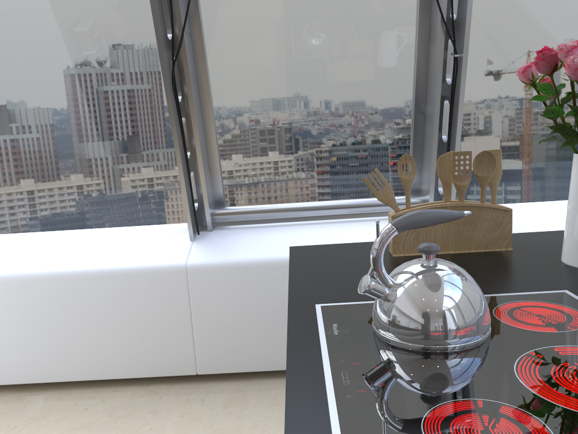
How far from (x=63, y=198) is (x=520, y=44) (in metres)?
2.59

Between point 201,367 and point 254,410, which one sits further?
point 201,367

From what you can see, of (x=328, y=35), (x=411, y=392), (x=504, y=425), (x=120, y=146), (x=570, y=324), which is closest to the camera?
(x=504, y=425)

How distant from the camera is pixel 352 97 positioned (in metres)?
2.67

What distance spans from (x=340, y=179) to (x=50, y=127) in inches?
62.8

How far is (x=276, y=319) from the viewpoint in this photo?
253 centimetres

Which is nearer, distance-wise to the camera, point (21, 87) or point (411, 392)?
point (411, 392)

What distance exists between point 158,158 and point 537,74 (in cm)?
200

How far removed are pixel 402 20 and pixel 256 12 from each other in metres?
0.72

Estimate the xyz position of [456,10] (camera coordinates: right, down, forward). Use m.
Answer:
(0.81, -0.99, 2.46)

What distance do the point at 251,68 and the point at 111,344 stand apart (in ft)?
5.13

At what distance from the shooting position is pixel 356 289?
1.25 metres

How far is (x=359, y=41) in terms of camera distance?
2544mm

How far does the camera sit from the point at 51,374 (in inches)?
102

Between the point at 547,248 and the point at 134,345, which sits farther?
the point at 134,345

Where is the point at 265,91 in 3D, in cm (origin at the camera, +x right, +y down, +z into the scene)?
(-12, -65, 265)

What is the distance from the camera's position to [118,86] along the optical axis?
104 inches

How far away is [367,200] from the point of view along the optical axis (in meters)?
2.79

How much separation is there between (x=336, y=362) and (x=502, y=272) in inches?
25.7

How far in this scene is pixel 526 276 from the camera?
1.26 m

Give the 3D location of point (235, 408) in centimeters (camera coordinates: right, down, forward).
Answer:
(-25, 88, 235)

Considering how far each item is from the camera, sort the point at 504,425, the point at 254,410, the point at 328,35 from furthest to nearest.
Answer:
the point at 328,35 > the point at 254,410 > the point at 504,425

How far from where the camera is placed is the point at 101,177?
2855 millimetres
